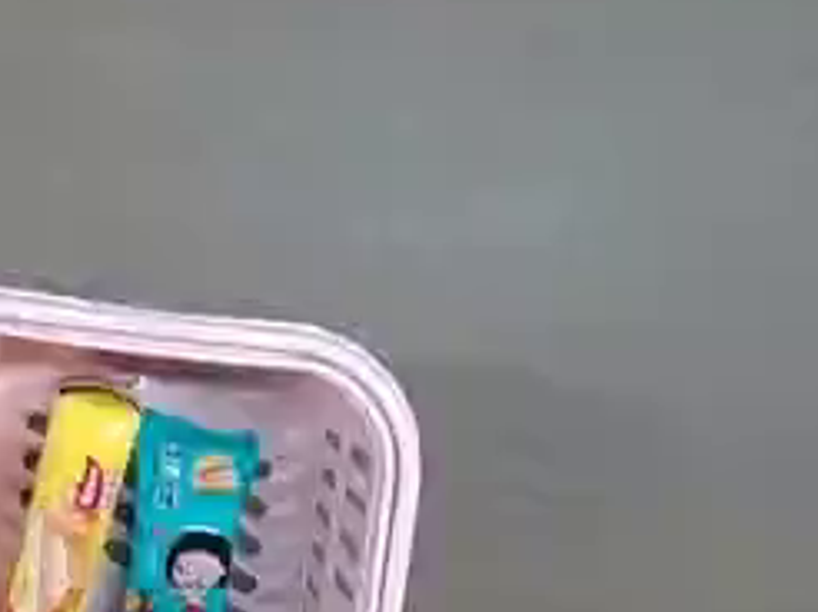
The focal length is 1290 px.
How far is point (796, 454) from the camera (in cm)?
60.9
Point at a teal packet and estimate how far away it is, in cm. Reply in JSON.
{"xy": [191, 467], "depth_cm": 56.8}
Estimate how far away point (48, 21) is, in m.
0.571
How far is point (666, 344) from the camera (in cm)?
60.0
